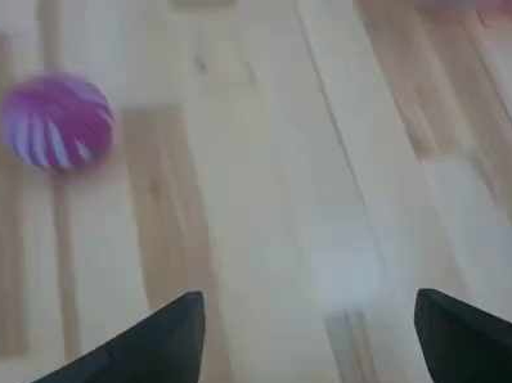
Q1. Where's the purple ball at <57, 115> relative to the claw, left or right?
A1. left

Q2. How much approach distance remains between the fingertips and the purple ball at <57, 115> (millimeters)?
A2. 121 millimeters

